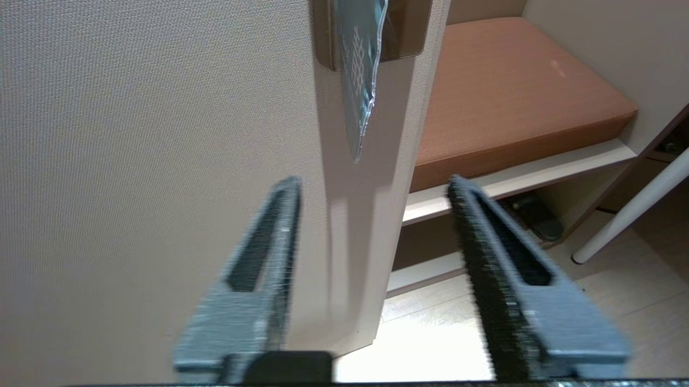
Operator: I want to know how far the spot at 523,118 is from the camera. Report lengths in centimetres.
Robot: Roughly 72cm.
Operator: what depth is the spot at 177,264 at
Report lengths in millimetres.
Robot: Roughly 379mm.
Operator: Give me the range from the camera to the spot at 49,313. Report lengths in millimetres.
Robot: Roughly 367mm.
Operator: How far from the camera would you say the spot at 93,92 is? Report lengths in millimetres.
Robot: Roughly 218mm.
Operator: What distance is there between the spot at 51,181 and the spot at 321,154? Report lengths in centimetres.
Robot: Roughly 21cm.
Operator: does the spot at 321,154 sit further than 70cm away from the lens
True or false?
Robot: False.
